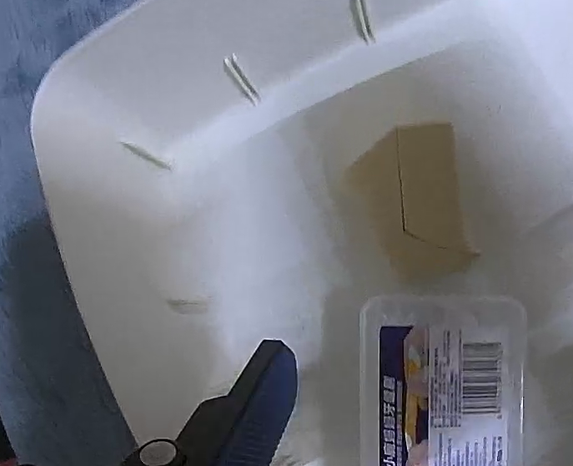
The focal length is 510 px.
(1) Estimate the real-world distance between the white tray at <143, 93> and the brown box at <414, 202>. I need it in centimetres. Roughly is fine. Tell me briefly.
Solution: Around 11 centimetres, point to point.
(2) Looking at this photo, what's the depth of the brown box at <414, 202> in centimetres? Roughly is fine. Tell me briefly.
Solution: Its depth is about 18 centimetres.
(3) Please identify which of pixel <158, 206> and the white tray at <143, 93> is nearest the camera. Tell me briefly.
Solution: The white tray at <143, 93>, I think.
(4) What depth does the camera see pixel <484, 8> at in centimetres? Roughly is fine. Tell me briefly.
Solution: It's roughly 21 centimetres from the lens.
